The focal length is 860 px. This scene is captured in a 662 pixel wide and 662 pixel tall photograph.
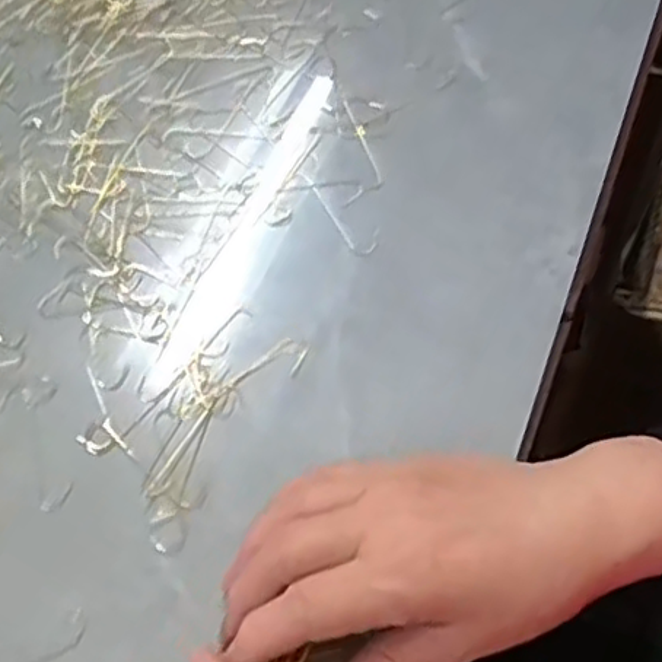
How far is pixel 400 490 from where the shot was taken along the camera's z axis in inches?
12.61

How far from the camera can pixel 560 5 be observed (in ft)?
1.554

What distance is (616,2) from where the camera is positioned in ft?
1.568

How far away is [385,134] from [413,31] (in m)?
0.079

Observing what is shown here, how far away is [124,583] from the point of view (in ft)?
1.183

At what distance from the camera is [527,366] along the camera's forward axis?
0.386 m

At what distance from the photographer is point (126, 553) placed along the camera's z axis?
0.366 m

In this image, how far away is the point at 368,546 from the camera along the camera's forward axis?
305 millimetres

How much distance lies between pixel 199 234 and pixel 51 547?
162 millimetres

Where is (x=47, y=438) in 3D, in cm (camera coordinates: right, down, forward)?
(-12.5, 4.7, 39.3)

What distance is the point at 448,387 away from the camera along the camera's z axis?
1.259ft

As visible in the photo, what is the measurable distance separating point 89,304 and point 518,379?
8.09 inches

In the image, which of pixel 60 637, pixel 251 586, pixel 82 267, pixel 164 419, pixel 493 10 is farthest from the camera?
pixel 493 10

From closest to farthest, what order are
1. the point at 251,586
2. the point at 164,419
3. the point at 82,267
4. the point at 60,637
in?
1. the point at 251,586
2. the point at 60,637
3. the point at 164,419
4. the point at 82,267

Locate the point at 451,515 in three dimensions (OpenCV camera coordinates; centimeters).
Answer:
(4.3, 6.6, 30.8)

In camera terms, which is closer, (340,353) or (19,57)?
(340,353)

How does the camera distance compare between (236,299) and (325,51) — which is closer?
(236,299)

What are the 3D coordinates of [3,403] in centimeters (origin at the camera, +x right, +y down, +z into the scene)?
(-14.8, 3.2, 40.4)

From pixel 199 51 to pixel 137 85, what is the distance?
0.041m

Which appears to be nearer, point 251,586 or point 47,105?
point 251,586

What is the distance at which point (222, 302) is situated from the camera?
415 mm

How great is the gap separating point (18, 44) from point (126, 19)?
6.4 cm

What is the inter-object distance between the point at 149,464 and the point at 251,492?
4.7cm
